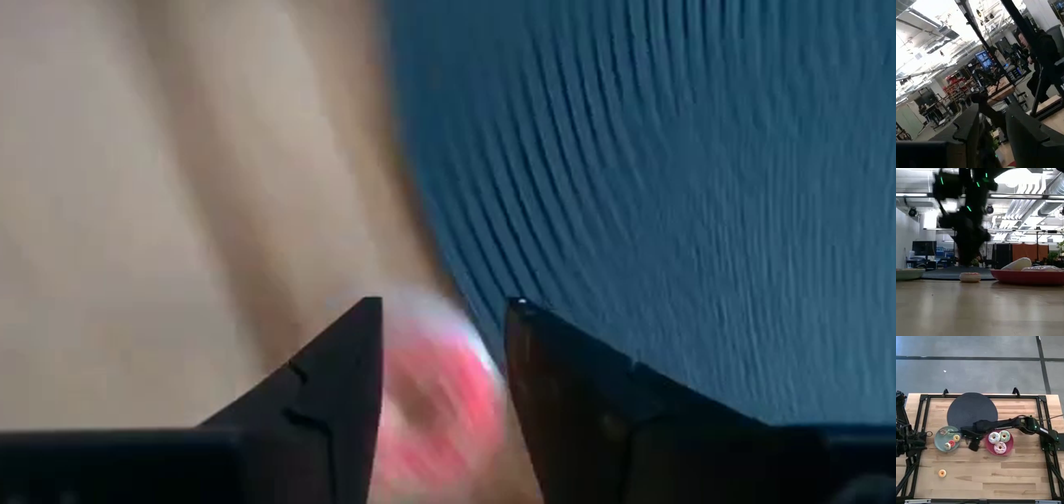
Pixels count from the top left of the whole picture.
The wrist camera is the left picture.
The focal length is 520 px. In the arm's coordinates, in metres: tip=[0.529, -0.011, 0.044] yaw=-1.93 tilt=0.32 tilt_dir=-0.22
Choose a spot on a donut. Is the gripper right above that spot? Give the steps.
Donut: at (429, 404)
Where the gripper would land: (441, 289)
Error right in the picture ≈ -0.003 m
Error up in the picture ≈ -0.033 m
Picture right, in the arm's axes = (cos(yaw), sin(yaw)) = (cos(-1.93), sin(-1.93)) = (-0.352, -0.936)
Picture up, in the arm's axes = (-sin(yaw), cos(yaw)) = (0.936, -0.352)
Move = error right * picture right + error up * picture up = -0.003 * (-0.352, -0.936) + (-0.033) * (0.936, -0.352) = (-0.030, 0.014) m
New position = tip + move = (0.529, -0.011) + (-0.030, 0.014) = (0.499, 0.003) m
Length of the move = sqrt((-0.030)^2 + 0.014^2) = 0.033 m
Lined up (within 0.02 m)? 0.033 >= 0.02, so no
